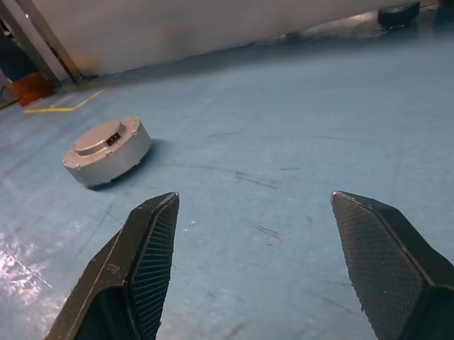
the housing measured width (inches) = 3.5
